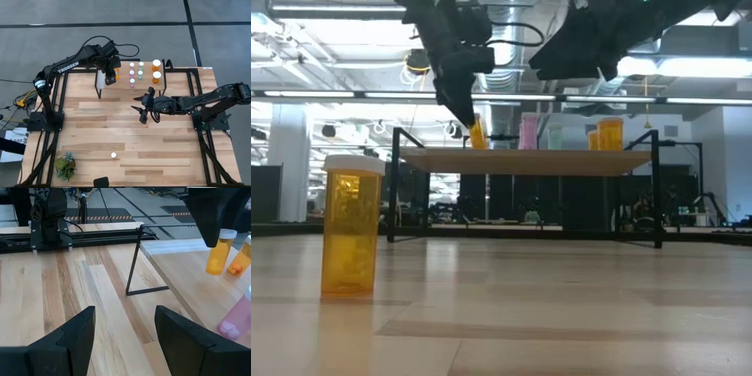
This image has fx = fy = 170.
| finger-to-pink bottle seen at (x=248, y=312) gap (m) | 0.13 |
